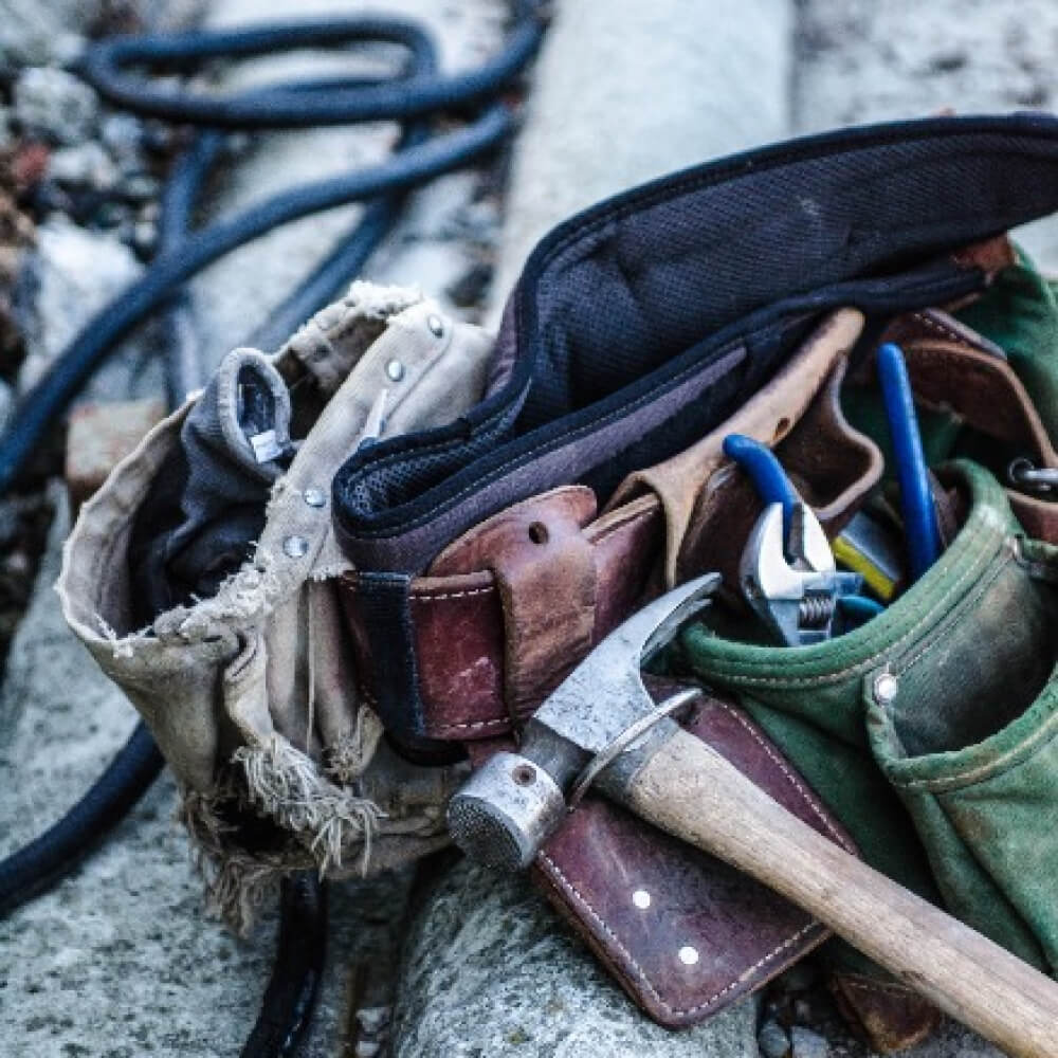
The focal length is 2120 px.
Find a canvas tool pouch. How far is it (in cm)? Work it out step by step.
Pixel: (270, 595)
Edges: (238, 923), (317, 314)
Size in pixels = sqrt((317 - 238)^2 + (923 - 314)^2) = 614 px
Real size: about 23.5 cm
Depth = focal length * real size / size in pixels = 2120 * 23.5 / 614 = 81.1 cm
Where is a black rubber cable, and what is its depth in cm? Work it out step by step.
Pixel: (288, 38)
Edges: (81, 76), (523, 67)
Size in pixels = sqrt((523 - 81)^2 + (76 - 67)^2) = 442 px
Real size: about 29.0 cm
Depth = focal length * real size / size in pixels = 2120 * 29.0 / 442 = 139.1 cm
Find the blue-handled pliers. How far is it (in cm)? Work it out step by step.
Pixel: (909, 462)
Edges: (888, 342), (924, 572)
Size in pixels = sqrt((924 - 888)^2 + (572 - 342)^2) = 233 px
Real size: about 9.6 cm
Depth = focal length * real size / size in pixels = 2120 * 9.6 / 233 = 87.3 cm
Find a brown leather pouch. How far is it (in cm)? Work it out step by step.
Pixel: (600, 842)
Edges: (507, 512), (727, 1003)
Size in pixels = sqrt((727 - 507)^2 + (1003 - 512)^2) = 538 px
Real size: about 19.9 cm
Depth = focal length * real size / size in pixels = 2120 * 19.9 / 538 = 78.4 cm
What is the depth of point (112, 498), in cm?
81.5
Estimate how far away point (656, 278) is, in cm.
90.2
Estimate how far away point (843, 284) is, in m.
0.920
